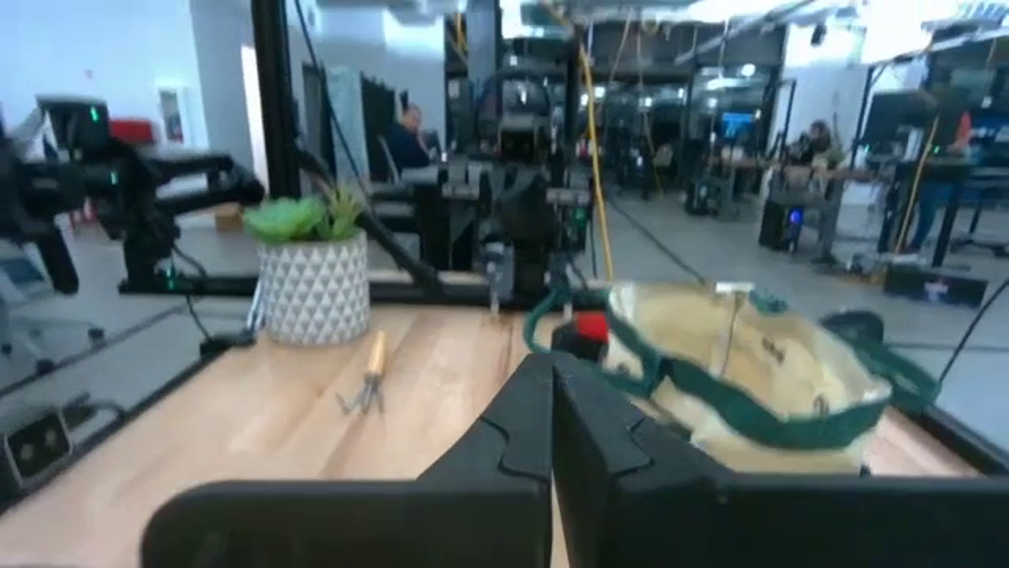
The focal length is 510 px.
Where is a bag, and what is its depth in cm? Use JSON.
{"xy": [779, 388], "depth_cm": 33.2}
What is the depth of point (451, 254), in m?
1.280
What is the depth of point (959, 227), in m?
5.074
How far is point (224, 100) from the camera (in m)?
5.271
